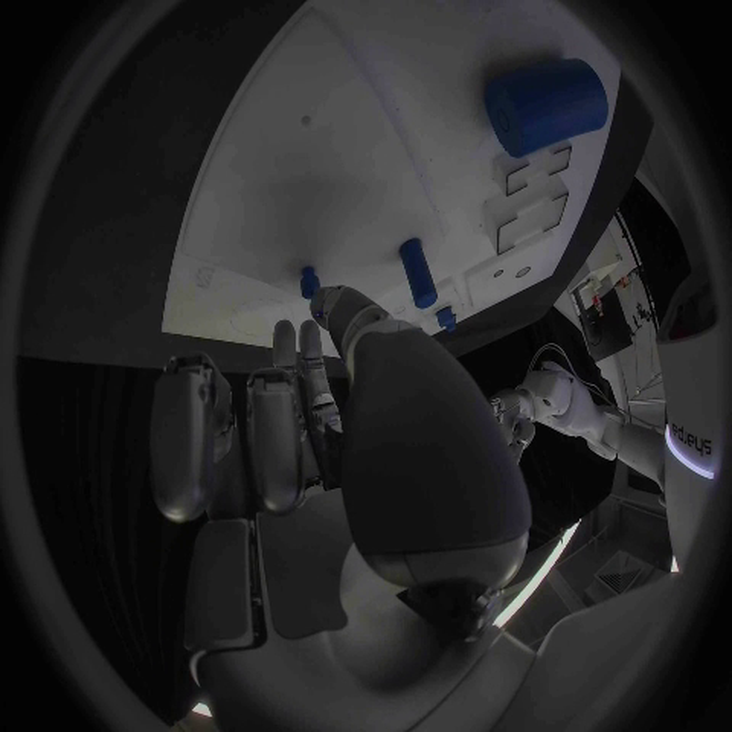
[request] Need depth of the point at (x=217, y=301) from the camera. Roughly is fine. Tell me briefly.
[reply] Roughly 0.14 m.
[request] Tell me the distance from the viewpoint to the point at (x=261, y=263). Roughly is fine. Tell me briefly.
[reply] 0.11 m from the camera.
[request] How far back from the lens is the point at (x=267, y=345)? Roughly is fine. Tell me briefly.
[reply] 0.24 m, roughly.
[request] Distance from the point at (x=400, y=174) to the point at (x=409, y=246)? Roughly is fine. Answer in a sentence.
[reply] I get 0.05 m.
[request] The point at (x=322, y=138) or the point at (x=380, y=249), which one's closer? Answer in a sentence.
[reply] I'd say the point at (x=322, y=138).
